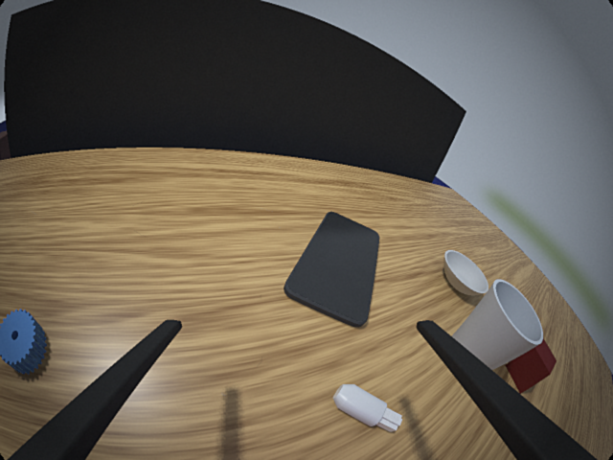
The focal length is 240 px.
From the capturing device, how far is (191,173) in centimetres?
28.6

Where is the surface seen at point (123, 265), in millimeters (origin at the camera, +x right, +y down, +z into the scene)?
(-146, 29, 147)

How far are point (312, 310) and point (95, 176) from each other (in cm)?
31.3

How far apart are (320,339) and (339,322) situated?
2.4 centimetres

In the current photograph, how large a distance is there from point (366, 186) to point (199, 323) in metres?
0.382

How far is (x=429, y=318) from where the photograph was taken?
203 millimetres

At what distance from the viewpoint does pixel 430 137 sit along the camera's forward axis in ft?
2.268

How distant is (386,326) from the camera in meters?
0.183

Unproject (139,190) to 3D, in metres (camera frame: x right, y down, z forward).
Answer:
(-0.195, -0.046, 0.225)

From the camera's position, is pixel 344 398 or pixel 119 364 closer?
pixel 119 364

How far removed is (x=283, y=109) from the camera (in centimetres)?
47.0

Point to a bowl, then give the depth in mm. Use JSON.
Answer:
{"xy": [465, 273], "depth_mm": 281}

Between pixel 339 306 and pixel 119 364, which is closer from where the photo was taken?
pixel 119 364

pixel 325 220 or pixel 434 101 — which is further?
pixel 434 101

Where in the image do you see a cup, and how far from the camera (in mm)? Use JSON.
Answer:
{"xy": [496, 328], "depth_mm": 119}

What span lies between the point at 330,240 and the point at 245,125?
354mm

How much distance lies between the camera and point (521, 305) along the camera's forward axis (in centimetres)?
14.3

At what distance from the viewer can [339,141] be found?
1.898 ft

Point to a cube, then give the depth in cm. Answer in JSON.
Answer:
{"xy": [529, 365], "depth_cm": 13.8}

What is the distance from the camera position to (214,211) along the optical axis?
0.782ft

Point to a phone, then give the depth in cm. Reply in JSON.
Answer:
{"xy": [337, 270], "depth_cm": 21.1}

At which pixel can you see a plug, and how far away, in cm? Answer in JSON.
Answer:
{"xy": [366, 407], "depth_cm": 10.9}
